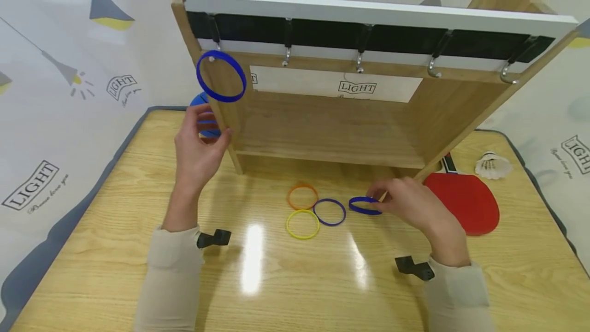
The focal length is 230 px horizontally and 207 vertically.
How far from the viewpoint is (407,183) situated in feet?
1.206

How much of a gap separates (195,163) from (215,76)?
0.139 meters

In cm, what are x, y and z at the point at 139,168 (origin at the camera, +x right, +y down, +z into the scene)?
(-36.6, 0.6, 54.6)

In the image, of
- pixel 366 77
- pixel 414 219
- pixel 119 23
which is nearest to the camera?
pixel 414 219

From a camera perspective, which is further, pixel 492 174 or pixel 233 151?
pixel 492 174

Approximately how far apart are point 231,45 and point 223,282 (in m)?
0.414

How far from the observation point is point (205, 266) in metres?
0.425

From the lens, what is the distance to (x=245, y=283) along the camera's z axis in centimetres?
41.0

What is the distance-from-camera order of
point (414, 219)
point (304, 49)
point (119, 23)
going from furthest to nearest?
point (119, 23) → point (414, 219) → point (304, 49)

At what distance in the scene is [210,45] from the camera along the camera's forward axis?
265 millimetres

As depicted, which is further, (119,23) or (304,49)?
(119,23)

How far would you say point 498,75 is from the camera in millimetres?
258

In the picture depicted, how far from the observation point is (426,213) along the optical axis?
12.98 inches

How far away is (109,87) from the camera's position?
518 millimetres

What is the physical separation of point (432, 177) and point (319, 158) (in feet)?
0.958

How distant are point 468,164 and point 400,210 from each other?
336mm

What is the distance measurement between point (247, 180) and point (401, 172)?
0.371 meters

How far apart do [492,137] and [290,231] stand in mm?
616

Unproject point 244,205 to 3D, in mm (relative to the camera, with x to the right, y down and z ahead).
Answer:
(-107, 94, 496)

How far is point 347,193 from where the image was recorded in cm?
51.8

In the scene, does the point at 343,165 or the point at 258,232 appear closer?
the point at 258,232

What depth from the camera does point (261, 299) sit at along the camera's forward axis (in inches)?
15.69

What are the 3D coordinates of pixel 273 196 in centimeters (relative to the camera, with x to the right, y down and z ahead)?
(-4.7, 7.5, 51.2)
